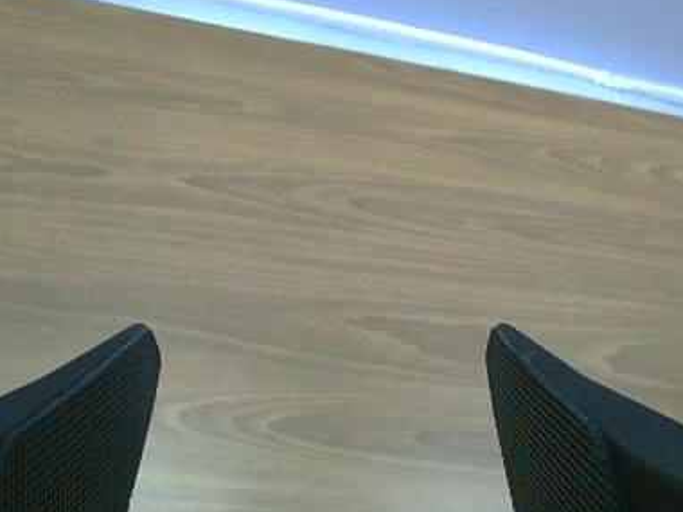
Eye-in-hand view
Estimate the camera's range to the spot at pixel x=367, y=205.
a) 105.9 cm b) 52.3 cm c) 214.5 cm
b
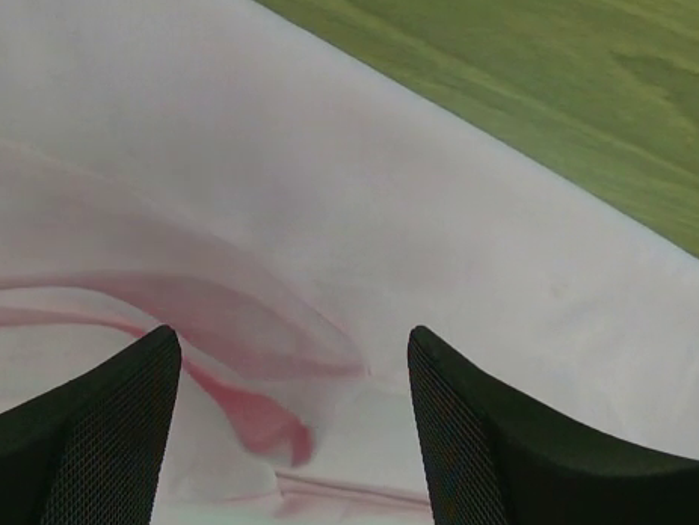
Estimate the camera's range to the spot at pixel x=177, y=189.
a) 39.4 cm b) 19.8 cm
b
